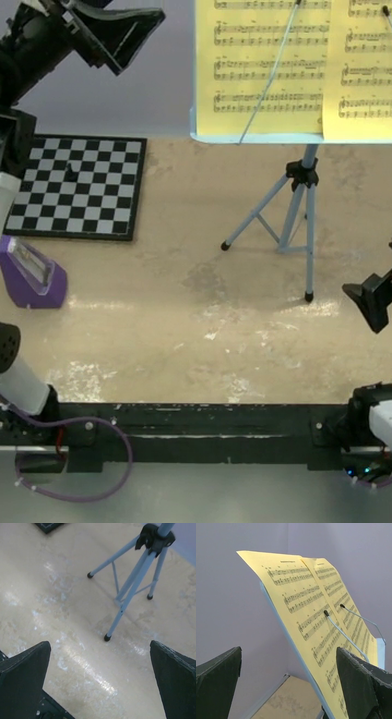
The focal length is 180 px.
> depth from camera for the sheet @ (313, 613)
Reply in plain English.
I'd estimate 11.2 inches.
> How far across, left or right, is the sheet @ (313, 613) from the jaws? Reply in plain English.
It's 1.4 inches right.
